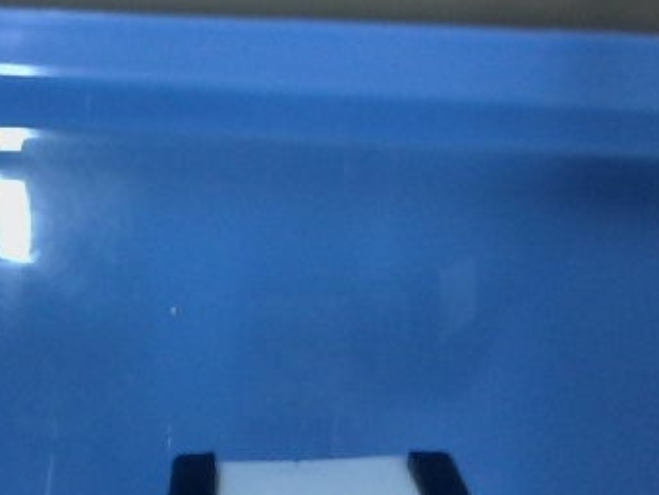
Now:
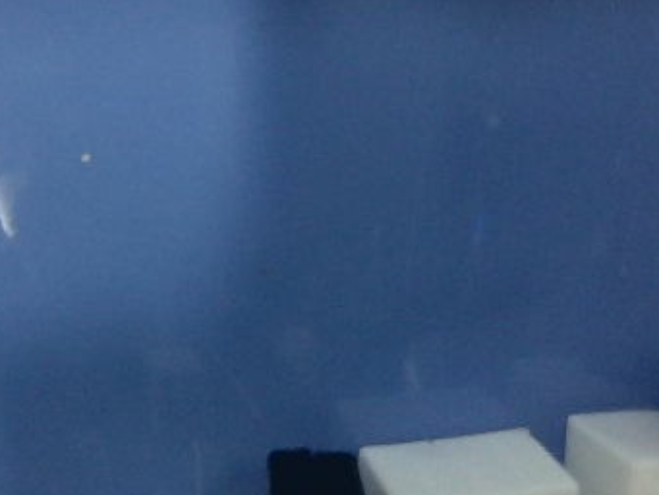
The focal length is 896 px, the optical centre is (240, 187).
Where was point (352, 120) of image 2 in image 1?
[368, 307]
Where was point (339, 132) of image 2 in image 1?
[357, 315]
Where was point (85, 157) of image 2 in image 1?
[173, 309]
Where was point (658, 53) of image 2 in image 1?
[617, 278]
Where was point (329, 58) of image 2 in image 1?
[352, 262]
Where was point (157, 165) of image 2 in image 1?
[223, 325]
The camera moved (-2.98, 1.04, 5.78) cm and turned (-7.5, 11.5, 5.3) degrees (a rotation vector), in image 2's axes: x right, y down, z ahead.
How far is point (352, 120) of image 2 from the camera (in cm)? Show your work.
Match in image 1: (368, 307)
Lens distortion: small
Corrected for the turn = (368, 307) rotated by (7.5, -11.5, -5.3) degrees = (192, 184)
Shift in x = 192 - 352 = -160 px
Pixels from centre = 192 - 240 = -48 px
Depth = (focal length * move right - pixels from centre * move ahead) / shift = (896 * (-2.98) - (-48) * 5.78) / (-160) = (-2670.08 - (-277.44)) / (-160) = -2392.64 / (-160) = 15.0 cm
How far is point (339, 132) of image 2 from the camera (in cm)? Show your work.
Match in image 1: (357, 315)
Lens distortion: small
Corrected for the turn = (357, 315) rotated by (7.5, -11.5, -5.3) degrees = (182, 193)
Shift in x = 182 - 339 = -157 px
Pixels from centre = 182 - 240 = -58 px
Depth = (focal length * move right - pixels from centre * move ahead) / shift = (896 * (-2.98) - (-58) * 5.78) / (-157) = (-2670.08 - (-335.24)) / (-157) = -2334.84 / (-157) = 14.9 cm
